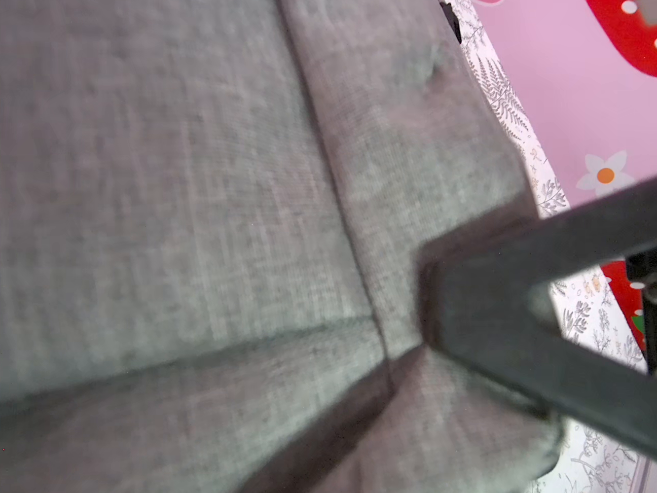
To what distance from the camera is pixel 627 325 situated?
0.360 m

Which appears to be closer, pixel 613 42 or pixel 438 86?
pixel 438 86

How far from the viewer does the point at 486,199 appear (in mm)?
69

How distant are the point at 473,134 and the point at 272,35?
4.8cm

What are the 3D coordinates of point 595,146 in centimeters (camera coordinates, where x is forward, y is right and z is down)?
(38.8, 33.1, -11.6)

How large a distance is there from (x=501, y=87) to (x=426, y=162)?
0.380 m

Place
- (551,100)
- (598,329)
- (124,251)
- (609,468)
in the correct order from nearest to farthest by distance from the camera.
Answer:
(124,251)
(609,468)
(598,329)
(551,100)

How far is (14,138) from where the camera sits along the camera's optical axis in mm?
55

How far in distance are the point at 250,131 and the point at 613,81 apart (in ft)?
1.556

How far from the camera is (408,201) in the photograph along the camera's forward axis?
69 mm

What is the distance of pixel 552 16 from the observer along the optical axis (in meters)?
0.380

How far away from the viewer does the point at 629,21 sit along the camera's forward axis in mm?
333

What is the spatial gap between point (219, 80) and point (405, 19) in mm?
44

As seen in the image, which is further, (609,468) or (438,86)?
(609,468)

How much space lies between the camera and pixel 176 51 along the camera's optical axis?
6.6 centimetres

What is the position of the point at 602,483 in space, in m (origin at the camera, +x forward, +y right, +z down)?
(0.264, 0.238, 0.192)

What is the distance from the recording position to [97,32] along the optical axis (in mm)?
63

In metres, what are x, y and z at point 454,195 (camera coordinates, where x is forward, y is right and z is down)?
(0.069, 0.027, -0.010)

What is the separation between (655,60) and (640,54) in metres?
0.016

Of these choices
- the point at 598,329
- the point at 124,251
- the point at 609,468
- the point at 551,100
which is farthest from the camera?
the point at 551,100

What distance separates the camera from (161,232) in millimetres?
59

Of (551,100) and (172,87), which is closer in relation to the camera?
(172,87)

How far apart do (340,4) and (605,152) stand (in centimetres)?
45.9
